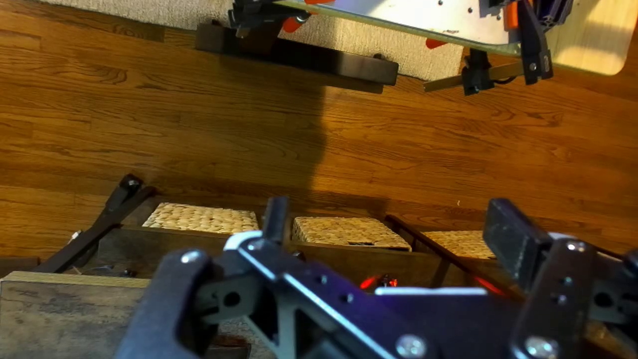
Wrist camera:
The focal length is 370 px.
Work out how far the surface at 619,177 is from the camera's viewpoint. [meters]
1.716

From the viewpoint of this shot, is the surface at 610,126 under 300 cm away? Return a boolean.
True

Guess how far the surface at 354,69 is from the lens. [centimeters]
124.6

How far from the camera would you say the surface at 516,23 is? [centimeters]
43.5

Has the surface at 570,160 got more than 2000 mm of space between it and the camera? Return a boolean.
False

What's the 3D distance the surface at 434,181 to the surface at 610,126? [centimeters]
88.8

